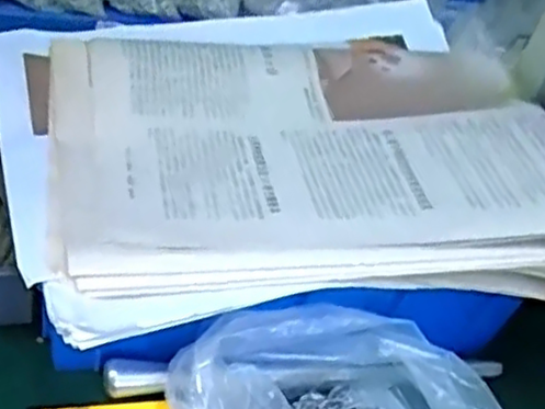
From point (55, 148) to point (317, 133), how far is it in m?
0.144

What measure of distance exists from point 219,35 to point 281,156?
0.116 metres

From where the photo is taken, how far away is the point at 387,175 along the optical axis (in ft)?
1.375

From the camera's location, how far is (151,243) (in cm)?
35.5

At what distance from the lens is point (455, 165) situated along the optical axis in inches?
16.80

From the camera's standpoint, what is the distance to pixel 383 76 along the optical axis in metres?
0.499

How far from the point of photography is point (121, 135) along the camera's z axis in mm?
414

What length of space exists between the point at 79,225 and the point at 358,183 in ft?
0.474

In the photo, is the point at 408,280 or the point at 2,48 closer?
the point at 408,280

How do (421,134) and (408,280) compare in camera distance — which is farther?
(421,134)

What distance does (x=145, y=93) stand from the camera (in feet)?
1.445

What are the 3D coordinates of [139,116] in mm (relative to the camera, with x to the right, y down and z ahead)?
(-74, -48, 425)

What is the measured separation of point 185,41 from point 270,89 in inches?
2.55

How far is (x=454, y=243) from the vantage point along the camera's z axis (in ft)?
1.256

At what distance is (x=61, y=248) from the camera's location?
34.5cm

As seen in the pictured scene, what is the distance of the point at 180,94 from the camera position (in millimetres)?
446

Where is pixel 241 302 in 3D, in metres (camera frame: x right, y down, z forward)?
(-0.014, 0.044, 0.349)

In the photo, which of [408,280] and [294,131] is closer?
[408,280]

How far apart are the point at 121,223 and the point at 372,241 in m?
0.120

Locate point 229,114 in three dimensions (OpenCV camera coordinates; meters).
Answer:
(-0.026, -0.050, 0.446)

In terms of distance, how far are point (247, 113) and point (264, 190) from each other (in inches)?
2.68
